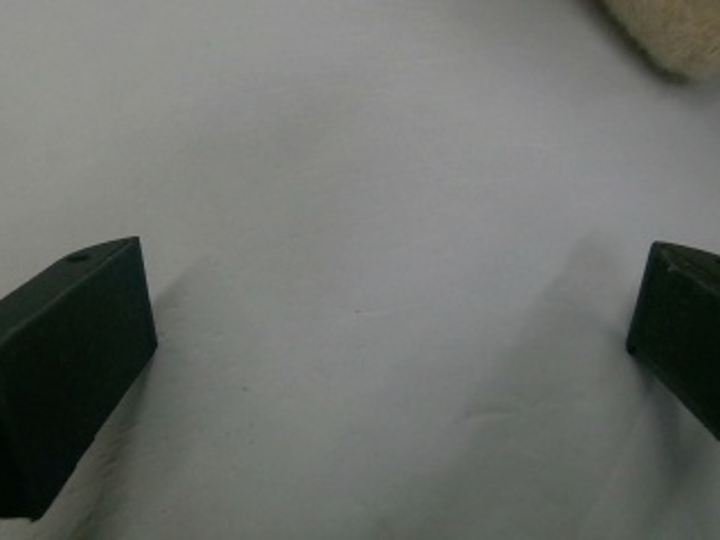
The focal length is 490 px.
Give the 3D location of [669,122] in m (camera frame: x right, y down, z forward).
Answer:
(0.078, -0.037, 0.122)

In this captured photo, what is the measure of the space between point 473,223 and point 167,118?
0.077 metres

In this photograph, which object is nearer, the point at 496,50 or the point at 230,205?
the point at 230,205

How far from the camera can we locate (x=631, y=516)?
0.277ft

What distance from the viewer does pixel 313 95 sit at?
0.400ft

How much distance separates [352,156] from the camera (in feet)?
0.376

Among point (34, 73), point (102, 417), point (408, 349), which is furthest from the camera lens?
point (34, 73)

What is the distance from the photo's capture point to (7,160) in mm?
112

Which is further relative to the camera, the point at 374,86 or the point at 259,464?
the point at 374,86

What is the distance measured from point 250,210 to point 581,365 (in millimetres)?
76

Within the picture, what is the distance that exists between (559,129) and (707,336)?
0.067 m

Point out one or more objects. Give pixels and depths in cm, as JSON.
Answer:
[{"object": "cream glove", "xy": [716, 34], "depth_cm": 11.6}]

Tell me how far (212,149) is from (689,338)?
101 mm

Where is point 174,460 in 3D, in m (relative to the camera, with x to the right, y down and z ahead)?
(-0.033, 0.034, 0.087)

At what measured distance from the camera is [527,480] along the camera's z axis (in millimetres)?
87

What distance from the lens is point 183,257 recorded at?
103 mm

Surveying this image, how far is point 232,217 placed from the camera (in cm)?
10.7

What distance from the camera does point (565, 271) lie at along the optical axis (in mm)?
104
